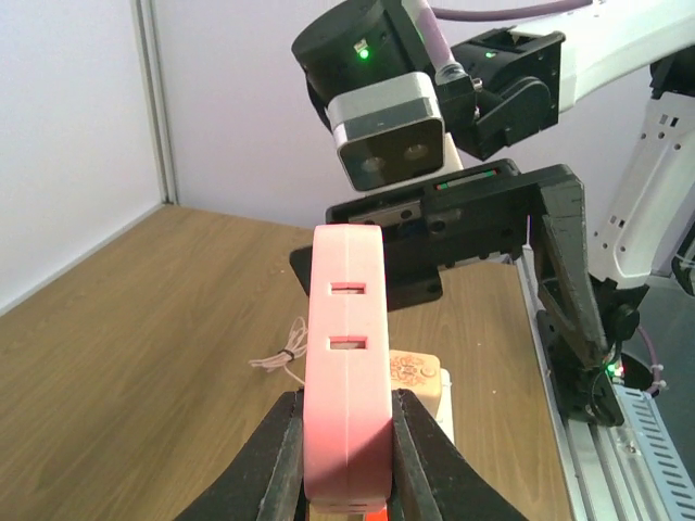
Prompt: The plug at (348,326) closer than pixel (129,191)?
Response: yes

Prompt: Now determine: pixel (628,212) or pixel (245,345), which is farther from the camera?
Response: pixel (245,345)

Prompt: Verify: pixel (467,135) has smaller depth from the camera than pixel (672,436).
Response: yes

